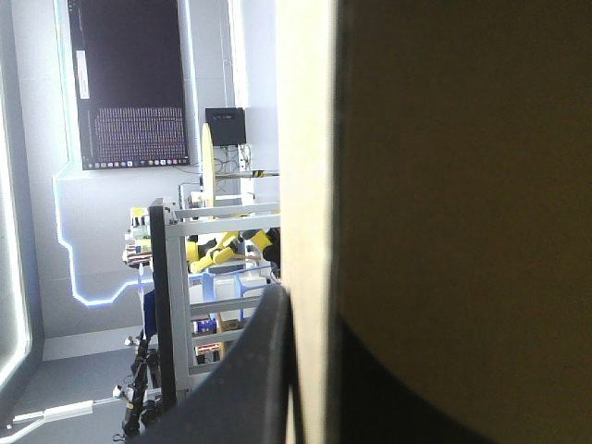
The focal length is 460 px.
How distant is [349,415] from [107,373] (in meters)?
4.886

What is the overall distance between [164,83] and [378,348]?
4.781m

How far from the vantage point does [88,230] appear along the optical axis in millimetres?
4621

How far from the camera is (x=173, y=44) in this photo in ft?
14.786

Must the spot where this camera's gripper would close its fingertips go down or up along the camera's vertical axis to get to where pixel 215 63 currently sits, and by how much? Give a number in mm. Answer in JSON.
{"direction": "up", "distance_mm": 1394}

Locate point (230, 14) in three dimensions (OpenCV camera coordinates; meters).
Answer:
(-0.607, -1.820, 4.521)

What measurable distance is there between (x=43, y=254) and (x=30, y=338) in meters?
0.795

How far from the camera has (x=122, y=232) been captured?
467.8 centimetres

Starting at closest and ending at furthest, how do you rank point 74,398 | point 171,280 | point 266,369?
point 266,369, point 171,280, point 74,398

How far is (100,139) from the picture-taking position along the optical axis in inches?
177.61

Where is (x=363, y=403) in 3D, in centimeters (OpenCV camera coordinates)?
(1.0, 3.0, 6.7)

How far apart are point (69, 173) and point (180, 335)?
3698 millimetres

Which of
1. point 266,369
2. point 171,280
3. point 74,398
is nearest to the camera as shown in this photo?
point 266,369

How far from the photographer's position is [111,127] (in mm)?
4512

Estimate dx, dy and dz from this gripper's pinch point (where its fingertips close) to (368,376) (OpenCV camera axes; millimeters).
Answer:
(11, -2, -44)

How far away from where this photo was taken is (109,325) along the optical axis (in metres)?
4.811

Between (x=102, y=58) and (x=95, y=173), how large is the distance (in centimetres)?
110.6

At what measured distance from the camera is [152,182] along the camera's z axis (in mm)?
4665

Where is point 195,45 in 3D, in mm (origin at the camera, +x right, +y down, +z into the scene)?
(-957, -1519, 4541)

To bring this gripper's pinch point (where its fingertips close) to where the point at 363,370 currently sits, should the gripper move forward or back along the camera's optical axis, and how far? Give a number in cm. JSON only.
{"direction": "back", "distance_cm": 4.3}

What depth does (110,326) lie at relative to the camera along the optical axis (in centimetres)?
481.5

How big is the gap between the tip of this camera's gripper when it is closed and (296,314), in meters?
0.016

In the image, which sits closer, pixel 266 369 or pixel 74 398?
pixel 266 369

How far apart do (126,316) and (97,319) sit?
282mm

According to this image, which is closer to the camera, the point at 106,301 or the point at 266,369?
the point at 266,369

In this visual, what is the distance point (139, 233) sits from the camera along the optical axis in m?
3.663
